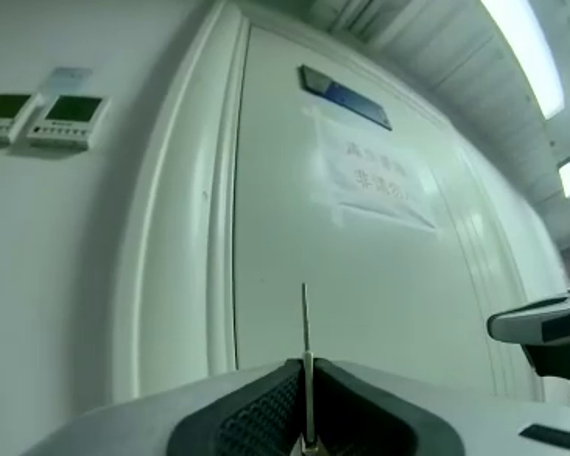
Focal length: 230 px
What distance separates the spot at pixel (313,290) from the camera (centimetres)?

28.6 cm.

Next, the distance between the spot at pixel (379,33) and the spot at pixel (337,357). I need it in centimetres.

123.4 cm.

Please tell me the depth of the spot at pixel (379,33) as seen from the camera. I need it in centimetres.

84.0 cm.

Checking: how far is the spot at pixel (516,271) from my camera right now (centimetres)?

66.5 cm.

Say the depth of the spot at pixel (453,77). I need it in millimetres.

1113 mm.

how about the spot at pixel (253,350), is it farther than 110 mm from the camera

Yep.

